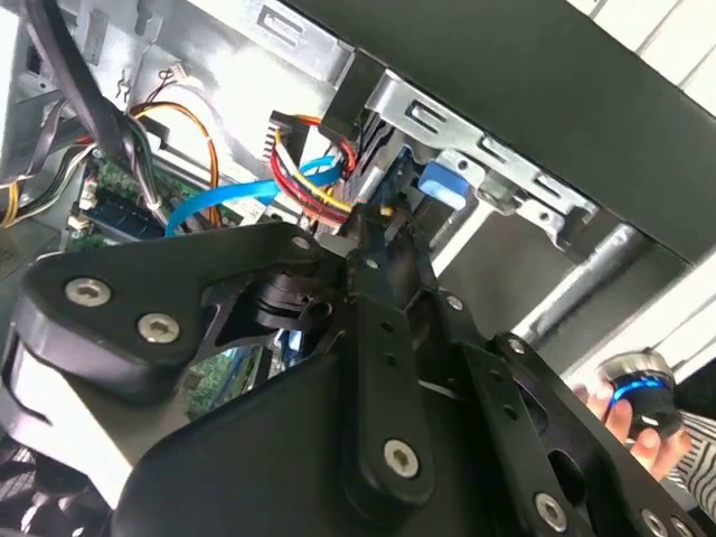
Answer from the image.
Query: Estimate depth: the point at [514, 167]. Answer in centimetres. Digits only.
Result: 13.6
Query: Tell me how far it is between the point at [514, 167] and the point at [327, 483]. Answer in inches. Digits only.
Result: 4.3
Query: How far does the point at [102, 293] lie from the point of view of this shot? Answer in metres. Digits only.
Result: 0.069
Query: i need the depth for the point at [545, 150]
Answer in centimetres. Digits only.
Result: 12.9
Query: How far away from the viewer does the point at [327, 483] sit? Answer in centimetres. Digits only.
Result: 6.2
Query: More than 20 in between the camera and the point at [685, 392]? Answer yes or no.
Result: Yes.
